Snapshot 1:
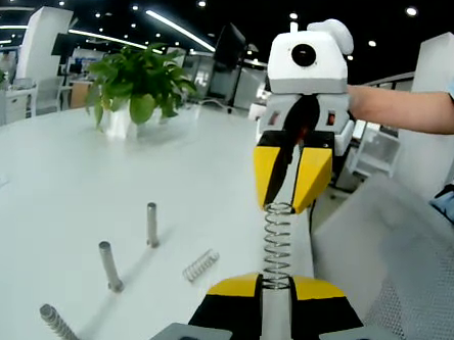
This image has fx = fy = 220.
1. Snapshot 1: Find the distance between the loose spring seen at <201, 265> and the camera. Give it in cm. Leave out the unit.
22.7
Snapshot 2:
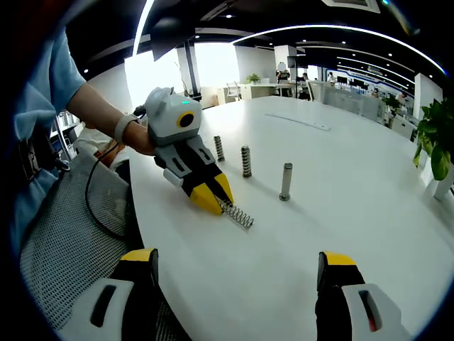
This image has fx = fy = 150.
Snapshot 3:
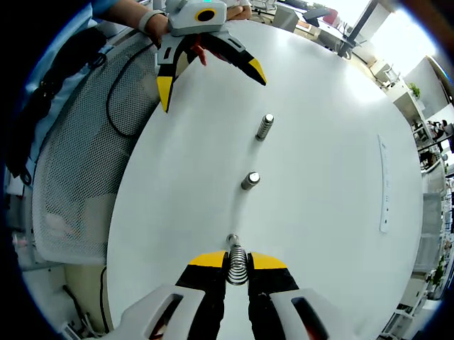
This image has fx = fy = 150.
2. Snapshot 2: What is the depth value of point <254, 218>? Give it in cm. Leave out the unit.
19.9
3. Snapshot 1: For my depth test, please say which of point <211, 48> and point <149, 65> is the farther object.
point <211, 48>
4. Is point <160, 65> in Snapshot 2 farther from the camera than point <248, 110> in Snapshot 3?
yes
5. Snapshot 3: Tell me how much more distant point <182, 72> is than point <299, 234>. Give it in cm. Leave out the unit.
5.4
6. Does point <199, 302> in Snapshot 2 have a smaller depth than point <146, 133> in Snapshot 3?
yes
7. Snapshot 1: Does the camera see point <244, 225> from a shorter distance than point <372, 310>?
no
